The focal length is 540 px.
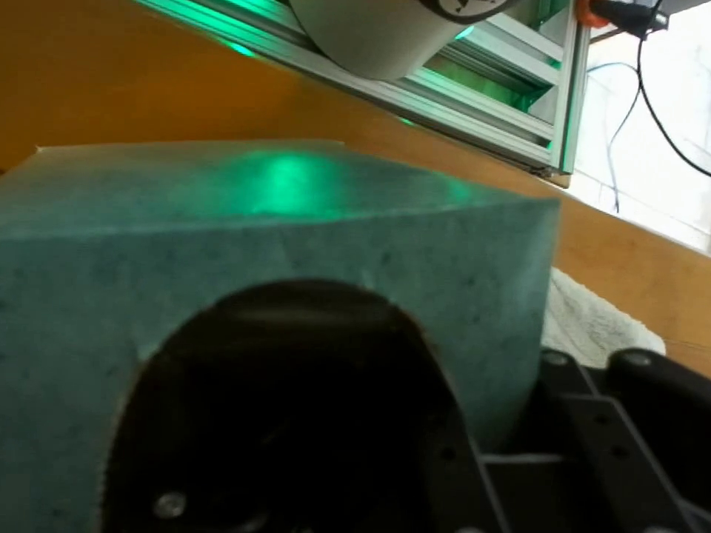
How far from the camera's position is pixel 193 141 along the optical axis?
0.790 feet

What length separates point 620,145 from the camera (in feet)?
6.981

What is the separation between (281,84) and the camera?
26.4 cm

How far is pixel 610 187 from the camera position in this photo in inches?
82.91

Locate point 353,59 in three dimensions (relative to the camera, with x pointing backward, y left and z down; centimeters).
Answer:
(-37.4, 0.1, -14.2)

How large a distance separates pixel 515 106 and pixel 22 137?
1.341ft

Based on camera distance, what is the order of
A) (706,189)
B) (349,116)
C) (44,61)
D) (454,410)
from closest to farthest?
(454,410), (44,61), (349,116), (706,189)

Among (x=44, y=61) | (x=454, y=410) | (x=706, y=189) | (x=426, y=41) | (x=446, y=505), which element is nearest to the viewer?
(x=446, y=505)

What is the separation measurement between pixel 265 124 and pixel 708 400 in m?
0.210

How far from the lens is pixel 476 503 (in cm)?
7.6

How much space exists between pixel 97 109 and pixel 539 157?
14.98 inches

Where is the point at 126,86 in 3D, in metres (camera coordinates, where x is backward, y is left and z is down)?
(-0.226, 0.096, -0.075)

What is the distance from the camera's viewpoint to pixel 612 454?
9.0 centimetres

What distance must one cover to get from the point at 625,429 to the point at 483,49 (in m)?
0.417

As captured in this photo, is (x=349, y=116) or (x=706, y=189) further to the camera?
(x=706, y=189)

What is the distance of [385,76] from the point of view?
1.295 feet

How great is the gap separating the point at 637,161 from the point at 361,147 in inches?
87.77

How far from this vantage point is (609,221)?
40.8 centimetres

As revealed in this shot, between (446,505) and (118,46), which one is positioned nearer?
(446,505)

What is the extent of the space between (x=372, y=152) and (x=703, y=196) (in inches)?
105.07

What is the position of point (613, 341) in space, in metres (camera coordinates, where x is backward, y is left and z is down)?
(-0.384, -0.180, 0.052)

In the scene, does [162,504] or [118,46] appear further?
[118,46]

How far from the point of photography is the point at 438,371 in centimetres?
10.2
